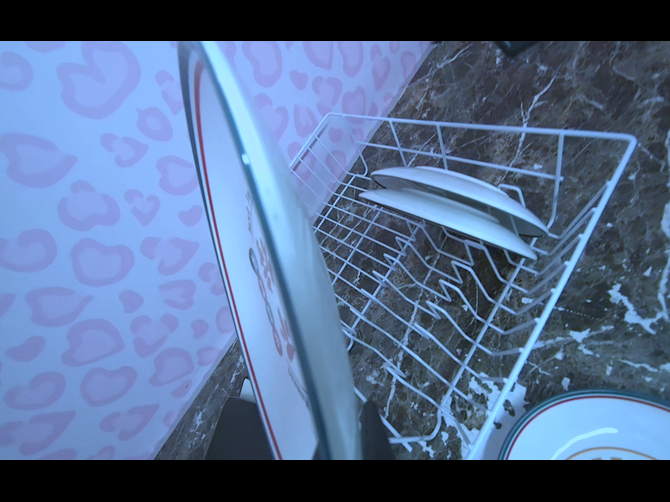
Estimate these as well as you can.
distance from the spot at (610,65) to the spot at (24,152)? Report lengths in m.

0.794 m

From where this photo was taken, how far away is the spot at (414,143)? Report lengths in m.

0.560 m

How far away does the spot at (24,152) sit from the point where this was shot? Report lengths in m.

0.373 m

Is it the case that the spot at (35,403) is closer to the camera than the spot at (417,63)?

Yep

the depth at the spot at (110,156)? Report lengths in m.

0.420 m

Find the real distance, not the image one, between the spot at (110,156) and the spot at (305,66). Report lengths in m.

0.347 m

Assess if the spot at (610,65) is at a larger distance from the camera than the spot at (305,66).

Nope

